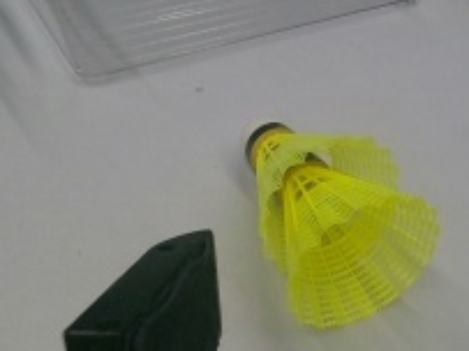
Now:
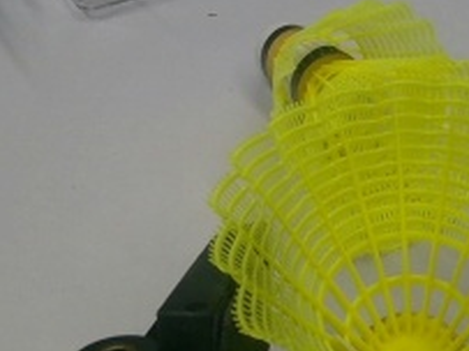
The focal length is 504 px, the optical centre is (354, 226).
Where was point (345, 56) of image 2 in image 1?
[320, 162]
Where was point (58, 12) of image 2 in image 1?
[58, 75]
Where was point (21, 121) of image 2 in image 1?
[28, 184]
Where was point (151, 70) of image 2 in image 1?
[145, 142]
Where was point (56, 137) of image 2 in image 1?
[60, 202]
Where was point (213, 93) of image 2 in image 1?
[200, 169]
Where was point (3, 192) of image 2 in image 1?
[14, 253]
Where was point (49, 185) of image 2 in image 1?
[56, 249]
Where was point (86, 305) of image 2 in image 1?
out of view
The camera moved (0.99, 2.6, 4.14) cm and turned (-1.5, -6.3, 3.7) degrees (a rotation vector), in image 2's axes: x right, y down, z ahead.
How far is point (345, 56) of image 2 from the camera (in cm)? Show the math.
In image 1: (320, 162)
Lens distortion: small
With the camera's turn undone = (320, 162) rotated by (1.5, 6.3, -3.7) degrees = (371, 149)
Parallax in y = 149 − 56 = 93 px
Pixels from centre = 149 − 226 = -77 px
Depth = (focal length × move down − pixels from centre × move ahead) ÷ parallax = (504 × 2.6 − (-77) × 4.14) ÷ 93 = (1310.4 − (-318.78)) ÷ 93 = 1629.18 ÷ 93 = 17.5 cm
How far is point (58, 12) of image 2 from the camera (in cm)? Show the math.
In image 1: (58, 75)
Lens distortion: small
With the camera's turn undone = (58, 75) rotated by (1.5, 6.3, -3.7) degrees = (118, 86)
Parallax in y = 86 − 12 = 74 px
Pixels from centre = 86 − 226 = -140 px
Depth = (focal length × move down − pixels from centre × move ahead) ÷ parallax = (504 × 2.6 − (-140) × 4.14) ÷ 74 = (1310.4 − (-579.6)) ÷ 74 = 1890 ÷ 74 = 25.5 cm
